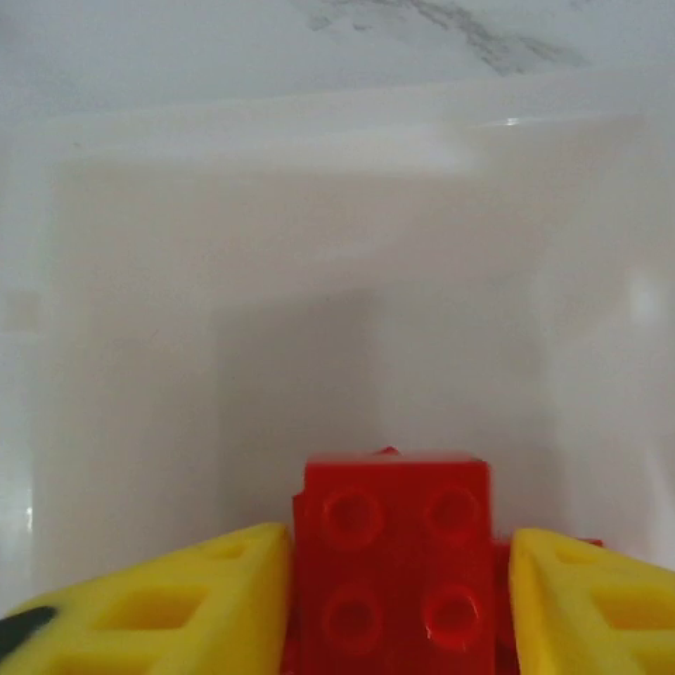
Find a red lego. Give the pixel, then the depth in inches. -> (394, 564), 3.3 inches
